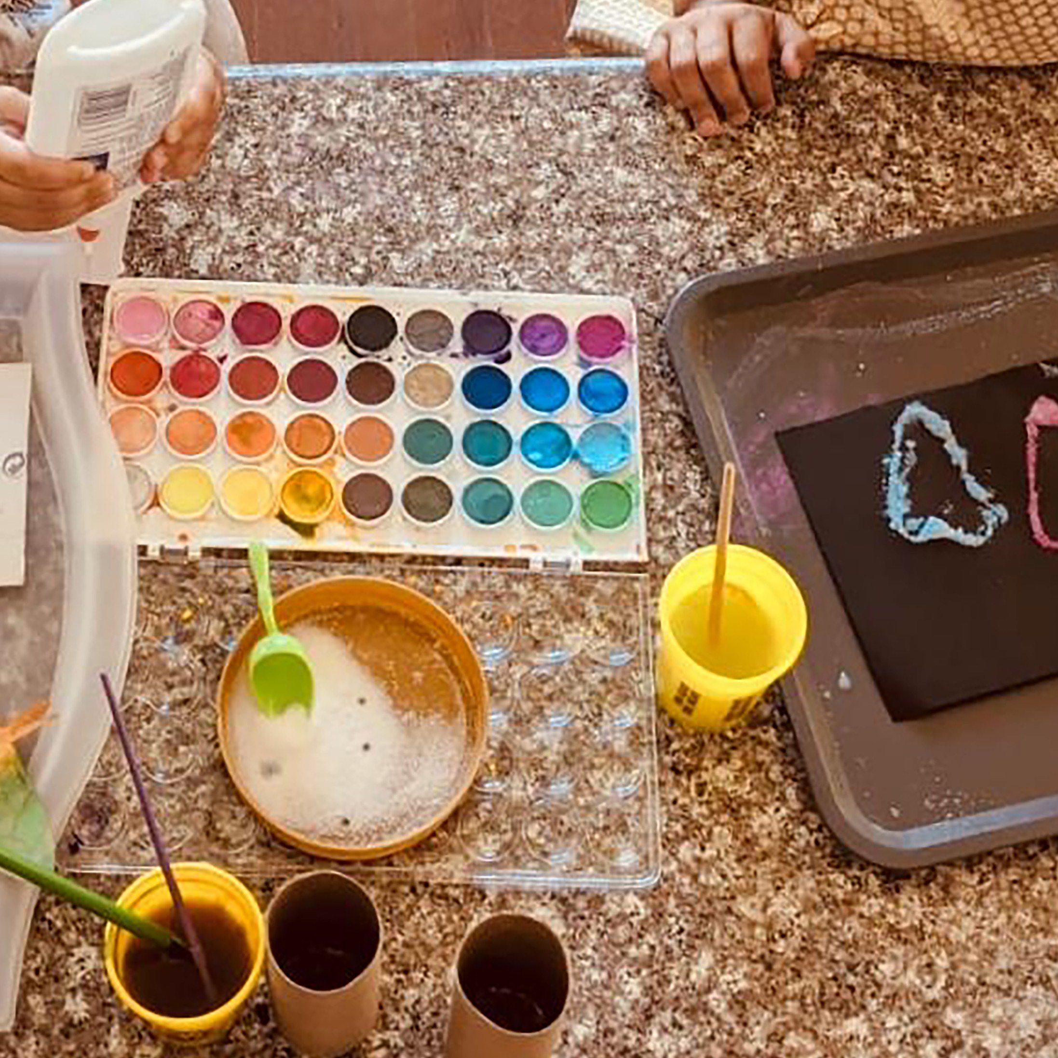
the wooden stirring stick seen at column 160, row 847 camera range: 0.974 m
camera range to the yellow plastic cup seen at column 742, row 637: 1.125 m
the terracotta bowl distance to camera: 1.141 m
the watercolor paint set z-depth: 1.202 m
